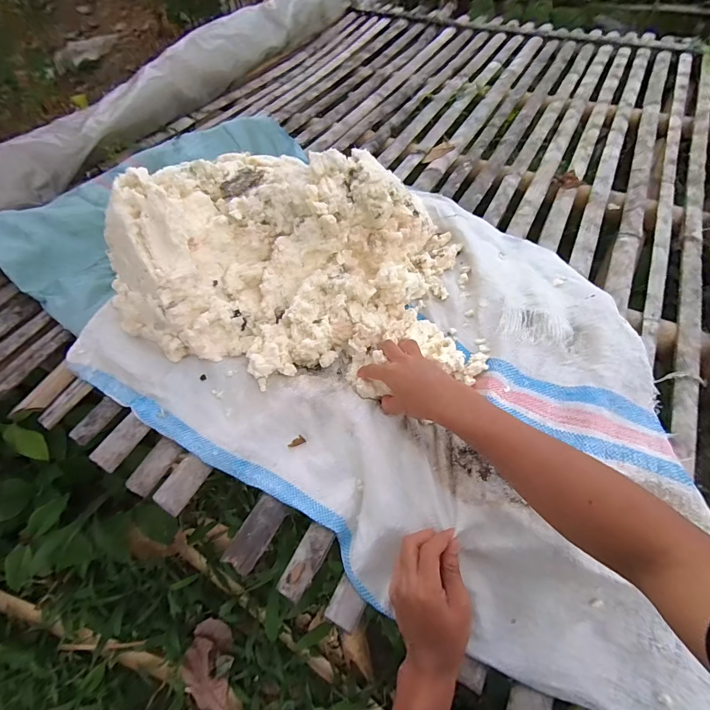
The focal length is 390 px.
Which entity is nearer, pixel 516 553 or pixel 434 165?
pixel 516 553

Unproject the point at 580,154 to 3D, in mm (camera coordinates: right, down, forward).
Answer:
(541, -482, 930)

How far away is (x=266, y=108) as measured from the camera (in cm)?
115.3

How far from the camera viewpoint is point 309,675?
1.06m

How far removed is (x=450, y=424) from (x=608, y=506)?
0.16 metres

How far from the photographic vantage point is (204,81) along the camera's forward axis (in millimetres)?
1124

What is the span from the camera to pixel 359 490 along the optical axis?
51.7cm

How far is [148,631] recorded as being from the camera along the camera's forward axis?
3.665 ft

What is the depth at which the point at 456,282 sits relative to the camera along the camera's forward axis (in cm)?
72.2

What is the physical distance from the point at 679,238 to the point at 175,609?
1.55m

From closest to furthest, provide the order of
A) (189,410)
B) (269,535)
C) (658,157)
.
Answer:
(269,535)
(189,410)
(658,157)

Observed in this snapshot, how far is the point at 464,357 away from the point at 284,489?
0.33m

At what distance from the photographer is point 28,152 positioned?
795 mm

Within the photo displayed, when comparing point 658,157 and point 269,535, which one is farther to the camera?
point 658,157

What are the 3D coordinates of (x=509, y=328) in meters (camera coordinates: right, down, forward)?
(0.246, -0.043, 0.620)

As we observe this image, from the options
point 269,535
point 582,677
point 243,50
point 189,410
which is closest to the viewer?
point 582,677

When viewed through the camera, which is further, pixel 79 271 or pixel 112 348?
pixel 79 271

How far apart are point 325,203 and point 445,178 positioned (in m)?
0.45

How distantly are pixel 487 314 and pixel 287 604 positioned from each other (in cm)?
102.1

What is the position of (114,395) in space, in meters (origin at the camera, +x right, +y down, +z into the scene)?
(-0.384, 0.065, 0.619)

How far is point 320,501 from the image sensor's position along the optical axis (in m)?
0.53

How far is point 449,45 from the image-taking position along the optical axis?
1351mm

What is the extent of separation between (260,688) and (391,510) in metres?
0.96
